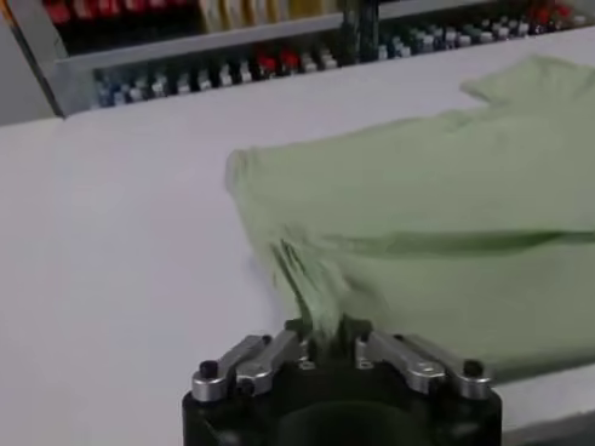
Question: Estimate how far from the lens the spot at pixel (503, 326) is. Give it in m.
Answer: About 0.293 m.

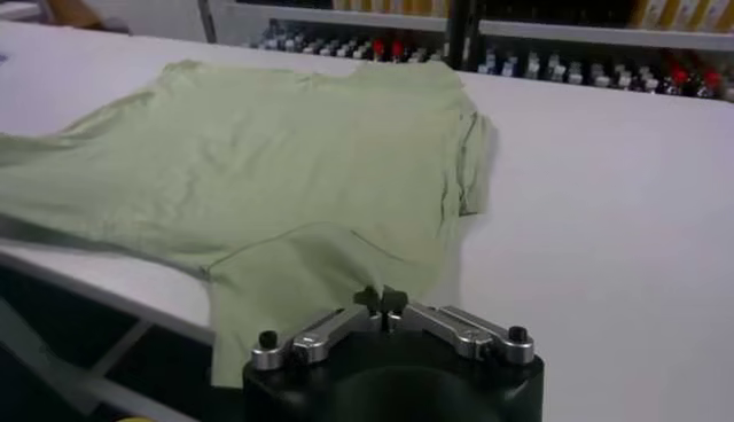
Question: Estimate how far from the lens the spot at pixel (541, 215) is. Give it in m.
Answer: About 0.386 m.

